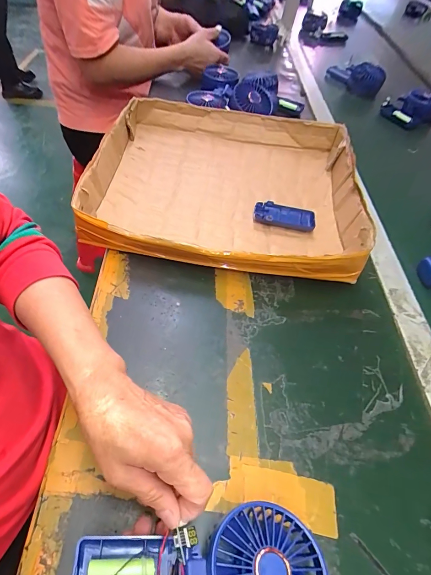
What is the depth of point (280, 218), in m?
0.50
